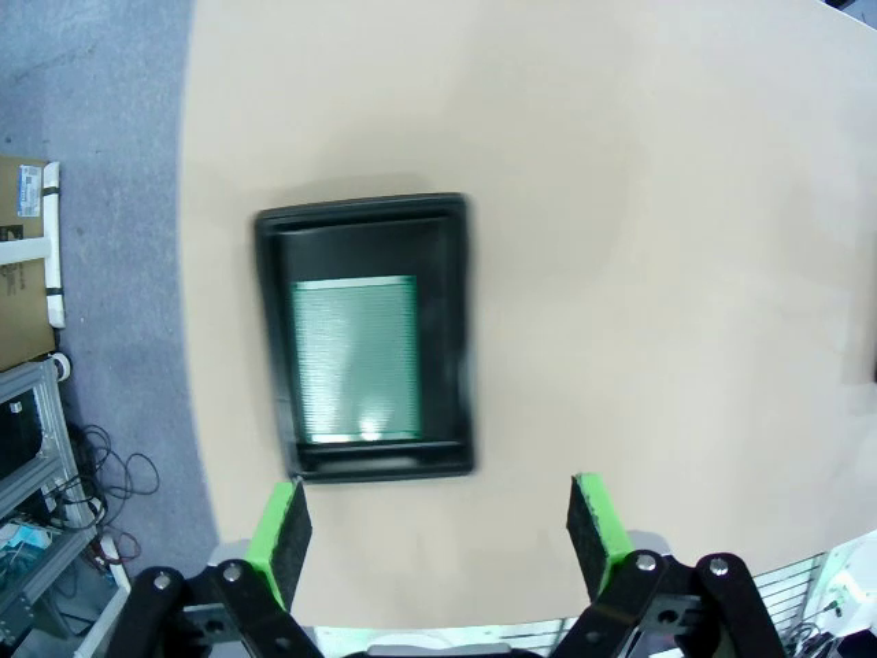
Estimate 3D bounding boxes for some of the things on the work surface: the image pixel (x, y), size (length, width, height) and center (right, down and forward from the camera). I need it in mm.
black plastic tray: [422, 236], [188, 132, 33], [-46, 11, 323] mm

